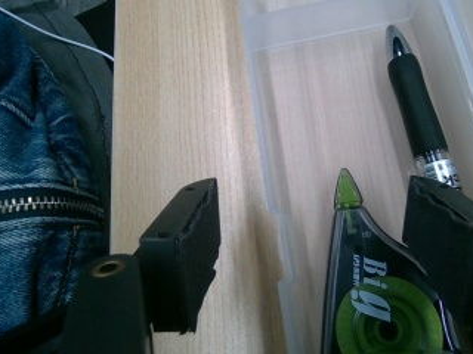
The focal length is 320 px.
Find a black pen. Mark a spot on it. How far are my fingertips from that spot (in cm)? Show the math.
Where the fingertips would meet: at (310, 195), depth ≈ 11.2 cm
Black pen: at (424, 136), depth ≈ 11.2 cm
Ahead = object depth - fingertip depth = 11.2 - 11.2 = 0.0 cm
Right of the fingertips ≈ 4.0 cm
Down from the fingertips ≈ -2.1 cm
Straight-line distance = sqrt(ahead^2 + right^2 + down^2) = sqrt(0.0^2 + 4.0^2 + (-2.1)^2) = 4.5 cm
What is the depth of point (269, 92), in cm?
13.3
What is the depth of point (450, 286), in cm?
7.4
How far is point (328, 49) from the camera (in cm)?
13.4
